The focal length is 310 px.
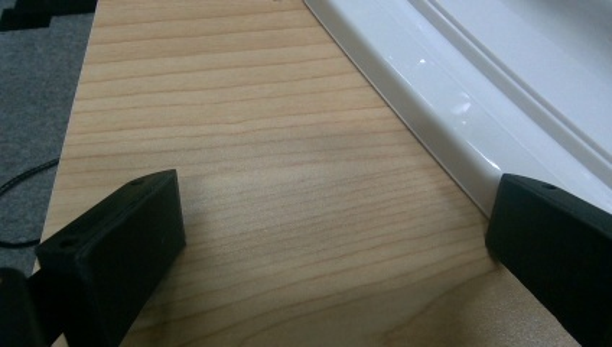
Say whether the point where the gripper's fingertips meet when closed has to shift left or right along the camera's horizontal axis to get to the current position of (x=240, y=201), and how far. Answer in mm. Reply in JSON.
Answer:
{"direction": "left", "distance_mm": 32}

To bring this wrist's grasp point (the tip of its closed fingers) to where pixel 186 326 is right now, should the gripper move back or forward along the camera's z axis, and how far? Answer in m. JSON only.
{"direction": "back", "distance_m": 0.021}

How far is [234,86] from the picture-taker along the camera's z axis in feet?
0.413

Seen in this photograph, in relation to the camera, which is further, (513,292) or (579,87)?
(579,87)

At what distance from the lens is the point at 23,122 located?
78.3 centimetres

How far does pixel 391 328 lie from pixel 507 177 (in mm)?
55

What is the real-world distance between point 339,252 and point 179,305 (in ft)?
0.171

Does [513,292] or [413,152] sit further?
[413,152]

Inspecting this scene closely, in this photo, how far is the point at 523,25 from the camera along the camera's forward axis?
0.448 feet

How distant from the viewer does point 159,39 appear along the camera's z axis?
13.6 cm

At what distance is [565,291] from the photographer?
0.217 feet

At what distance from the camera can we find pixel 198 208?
0.351 ft

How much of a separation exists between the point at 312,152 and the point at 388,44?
2.21 inches

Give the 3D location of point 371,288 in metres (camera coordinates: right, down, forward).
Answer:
(0.021, 0.036, 0.099)

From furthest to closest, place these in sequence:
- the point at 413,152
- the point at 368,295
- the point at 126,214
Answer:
the point at 413,152
the point at 368,295
the point at 126,214

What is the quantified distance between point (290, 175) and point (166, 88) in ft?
0.205

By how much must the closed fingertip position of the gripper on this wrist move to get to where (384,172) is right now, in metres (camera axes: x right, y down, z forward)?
(0.019, -0.008, 0.002)

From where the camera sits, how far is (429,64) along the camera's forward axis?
0.124 meters

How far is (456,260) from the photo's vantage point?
0.103 m

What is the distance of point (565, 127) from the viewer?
0.356 ft

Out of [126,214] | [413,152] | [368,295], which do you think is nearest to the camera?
[126,214]

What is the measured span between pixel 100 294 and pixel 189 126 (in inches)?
2.91

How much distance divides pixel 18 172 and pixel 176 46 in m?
0.857

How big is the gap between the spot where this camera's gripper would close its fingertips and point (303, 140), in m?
0.023

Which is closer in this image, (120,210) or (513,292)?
(120,210)

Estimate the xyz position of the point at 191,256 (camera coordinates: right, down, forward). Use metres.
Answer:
(-0.037, 0.027, 0.101)

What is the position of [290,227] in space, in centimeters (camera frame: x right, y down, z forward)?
(-0.5, 1.8, 10.6)
